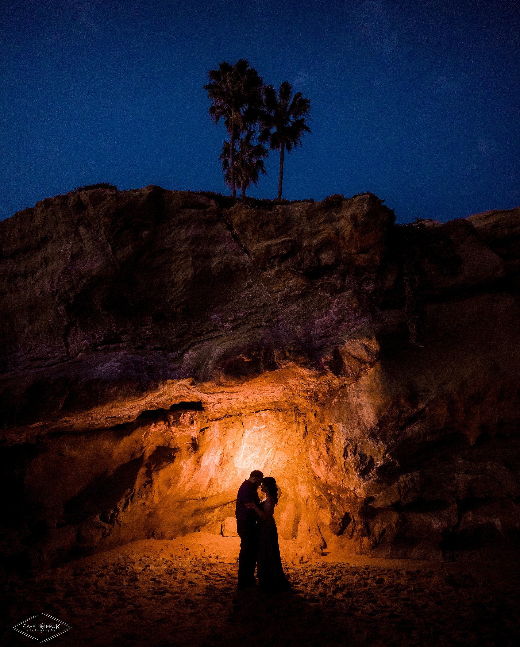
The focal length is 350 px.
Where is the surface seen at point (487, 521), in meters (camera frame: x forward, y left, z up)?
(6.58, -4.34, -3.78)

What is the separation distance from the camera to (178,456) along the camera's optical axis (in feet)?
29.8

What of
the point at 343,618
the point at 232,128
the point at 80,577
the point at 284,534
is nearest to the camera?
the point at 343,618

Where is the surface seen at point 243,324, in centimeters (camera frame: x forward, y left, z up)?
(763, 36, -3)

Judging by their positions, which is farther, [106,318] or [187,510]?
[187,510]

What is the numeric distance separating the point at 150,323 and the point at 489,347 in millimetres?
7320

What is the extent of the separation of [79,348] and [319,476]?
20.8 feet

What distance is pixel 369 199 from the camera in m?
7.87

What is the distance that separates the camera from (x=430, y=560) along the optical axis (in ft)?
22.5

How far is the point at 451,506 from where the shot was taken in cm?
689

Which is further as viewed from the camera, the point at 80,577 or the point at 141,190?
the point at 141,190

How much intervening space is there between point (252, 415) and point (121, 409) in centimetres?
359

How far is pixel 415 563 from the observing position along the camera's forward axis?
22.3 ft

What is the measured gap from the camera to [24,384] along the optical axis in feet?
20.9

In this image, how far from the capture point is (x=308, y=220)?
26.9 ft

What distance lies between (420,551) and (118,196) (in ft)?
32.5

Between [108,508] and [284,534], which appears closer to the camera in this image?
[108,508]

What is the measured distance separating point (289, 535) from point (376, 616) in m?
4.88

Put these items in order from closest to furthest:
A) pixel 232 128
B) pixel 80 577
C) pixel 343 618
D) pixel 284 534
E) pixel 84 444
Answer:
pixel 343 618 → pixel 80 577 → pixel 84 444 → pixel 284 534 → pixel 232 128

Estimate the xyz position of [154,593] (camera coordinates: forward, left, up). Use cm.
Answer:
(631, 192, -492)

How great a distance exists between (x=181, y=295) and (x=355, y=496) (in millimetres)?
5912

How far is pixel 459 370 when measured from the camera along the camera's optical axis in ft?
23.6

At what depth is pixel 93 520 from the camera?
7.64 meters
